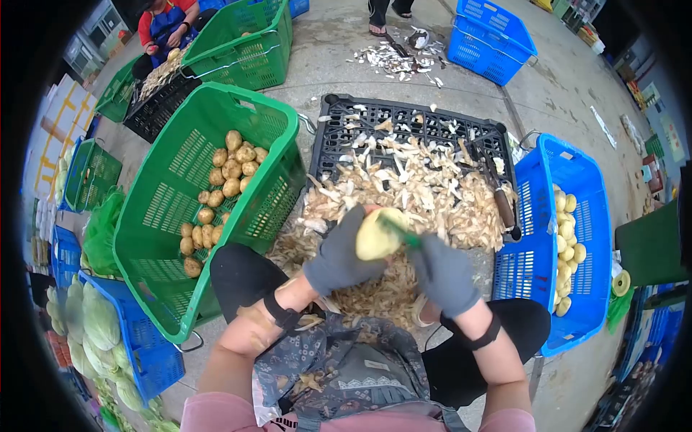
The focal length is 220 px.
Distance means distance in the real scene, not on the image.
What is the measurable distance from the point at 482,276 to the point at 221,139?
1171 millimetres

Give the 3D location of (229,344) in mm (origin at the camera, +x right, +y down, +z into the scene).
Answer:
(-188, 183, 237)

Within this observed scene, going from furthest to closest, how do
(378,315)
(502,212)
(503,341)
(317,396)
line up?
(378,315)
(502,212)
(317,396)
(503,341)

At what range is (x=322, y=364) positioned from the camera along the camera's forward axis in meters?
0.354

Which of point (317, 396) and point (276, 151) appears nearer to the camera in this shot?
point (317, 396)

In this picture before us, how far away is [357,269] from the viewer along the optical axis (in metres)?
0.272

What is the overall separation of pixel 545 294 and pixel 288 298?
2.042ft

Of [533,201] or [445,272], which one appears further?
[533,201]

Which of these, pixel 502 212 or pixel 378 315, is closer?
pixel 502 212

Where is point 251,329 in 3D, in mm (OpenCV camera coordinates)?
(-149, 156, 250)

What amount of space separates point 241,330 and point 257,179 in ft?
0.933

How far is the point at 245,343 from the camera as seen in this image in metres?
0.241

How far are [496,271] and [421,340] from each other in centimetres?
38.5

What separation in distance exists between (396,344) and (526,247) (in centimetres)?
49.4

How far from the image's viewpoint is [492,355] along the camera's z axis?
0.232m

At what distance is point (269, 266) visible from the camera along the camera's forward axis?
374 mm

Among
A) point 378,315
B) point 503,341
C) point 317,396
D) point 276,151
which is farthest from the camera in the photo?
point 378,315

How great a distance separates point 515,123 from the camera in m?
0.867

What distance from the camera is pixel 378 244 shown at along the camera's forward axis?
26.4cm

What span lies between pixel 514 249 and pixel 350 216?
656 mm

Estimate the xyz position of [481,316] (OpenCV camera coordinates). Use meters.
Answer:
(0.170, 0.140, 0.253)

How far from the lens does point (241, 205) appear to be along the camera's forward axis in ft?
1.276

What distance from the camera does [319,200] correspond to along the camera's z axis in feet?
1.552
